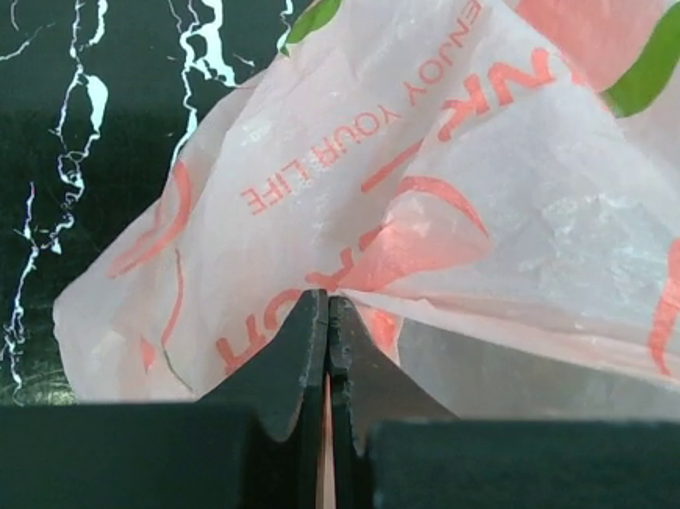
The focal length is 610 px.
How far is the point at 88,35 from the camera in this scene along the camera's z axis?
0.926 ft

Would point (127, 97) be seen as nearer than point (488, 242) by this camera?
No

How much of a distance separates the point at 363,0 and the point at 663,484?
17.2 cm

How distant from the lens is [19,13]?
278 millimetres

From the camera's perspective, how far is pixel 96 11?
285 mm

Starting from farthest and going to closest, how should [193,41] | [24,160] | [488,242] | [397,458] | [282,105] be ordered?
1. [193,41]
2. [24,160]
3. [282,105]
4. [488,242]
5. [397,458]

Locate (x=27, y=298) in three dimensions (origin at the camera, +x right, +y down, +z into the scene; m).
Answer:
(-0.133, 0.019, 0.257)

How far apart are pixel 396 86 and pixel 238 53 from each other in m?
0.147

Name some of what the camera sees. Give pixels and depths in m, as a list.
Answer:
- bag [493, 153]: 0.161 m

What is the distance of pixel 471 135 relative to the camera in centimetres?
16.2

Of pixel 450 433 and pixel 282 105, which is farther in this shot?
pixel 282 105

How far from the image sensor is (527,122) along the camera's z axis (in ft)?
0.530

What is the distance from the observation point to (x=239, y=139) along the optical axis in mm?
178

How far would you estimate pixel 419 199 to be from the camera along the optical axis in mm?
160

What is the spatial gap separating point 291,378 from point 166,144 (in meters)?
0.213

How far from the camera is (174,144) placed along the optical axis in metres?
0.281

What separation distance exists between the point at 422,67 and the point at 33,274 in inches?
7.41

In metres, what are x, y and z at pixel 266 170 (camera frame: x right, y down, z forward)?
(-0.021, -0.024, 0.175)
